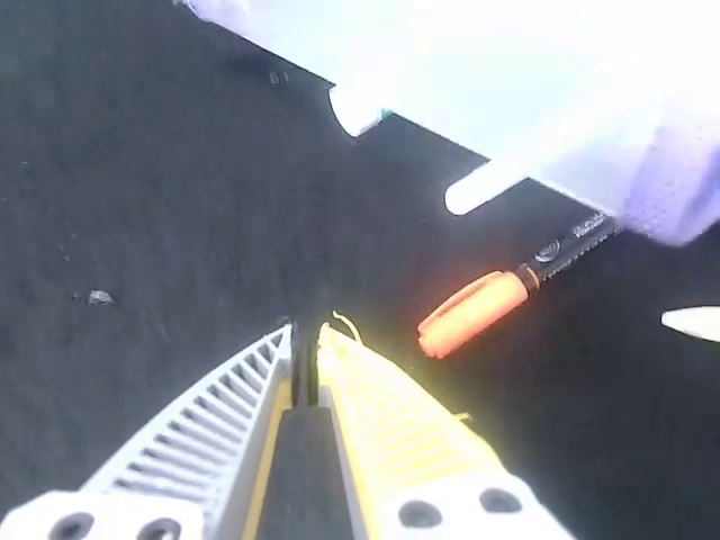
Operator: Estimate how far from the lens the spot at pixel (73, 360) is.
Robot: approximately 0.204 metres
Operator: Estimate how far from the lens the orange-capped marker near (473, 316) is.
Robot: approximately 0.182 metres
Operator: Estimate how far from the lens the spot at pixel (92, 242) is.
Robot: approximately 0.226 metres
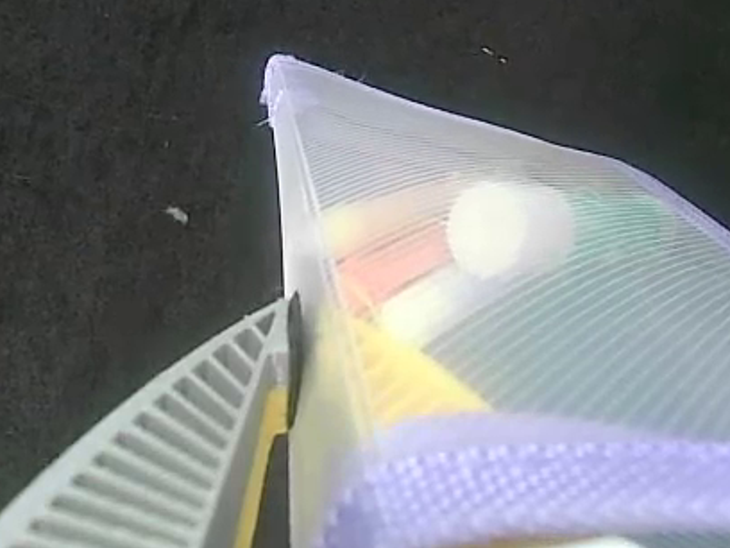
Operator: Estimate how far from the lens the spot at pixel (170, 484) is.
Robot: approximately 0.094 metres
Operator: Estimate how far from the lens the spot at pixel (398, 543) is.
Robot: approximately 0.081 metres
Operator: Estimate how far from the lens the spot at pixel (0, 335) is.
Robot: approximately 0.274 metres
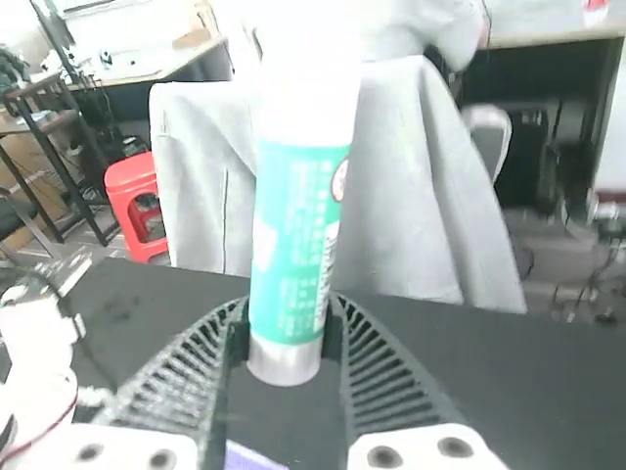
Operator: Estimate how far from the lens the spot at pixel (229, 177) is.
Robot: approximately 0.724 metres
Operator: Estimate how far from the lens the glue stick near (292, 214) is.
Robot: approximately 0.103 metres
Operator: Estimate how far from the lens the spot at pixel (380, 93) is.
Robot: approximately 0.557 metres
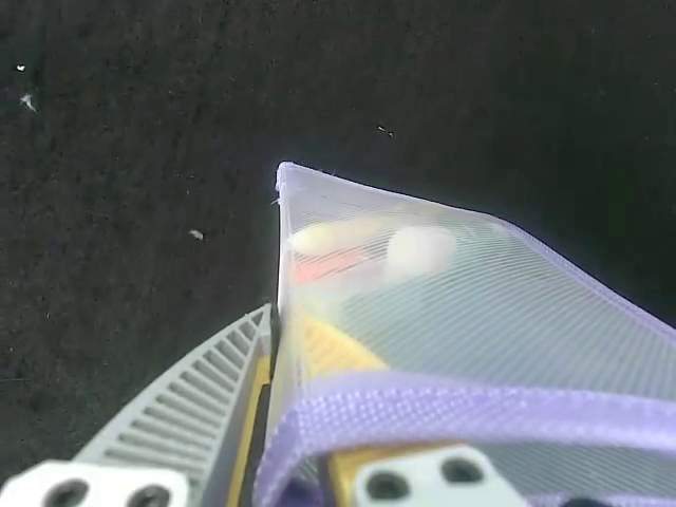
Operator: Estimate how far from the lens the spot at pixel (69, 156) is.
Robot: approximately 0.255 metres
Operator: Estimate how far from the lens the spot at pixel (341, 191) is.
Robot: approximately 0.262 metres
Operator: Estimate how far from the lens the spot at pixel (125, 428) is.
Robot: approximately 0.083 metres
